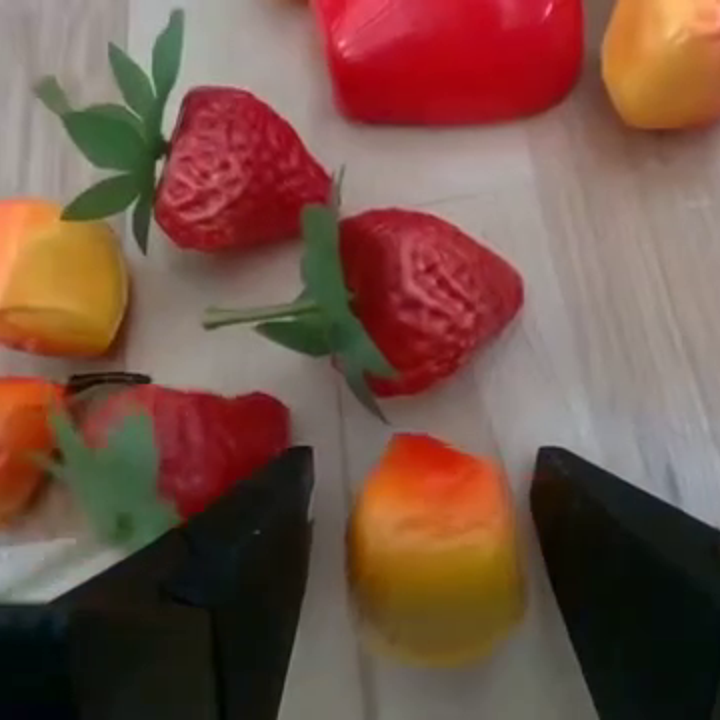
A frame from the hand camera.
Operator: What's the small orange-yellow fruit's width? In mm, please.
Robot: 24
Operator: Report the depth value at the small orange-yellow fruit. In mm, please.
Robot: 87
Operator: Report the depth value at the strawberries. In mm, please.
Robot: 97
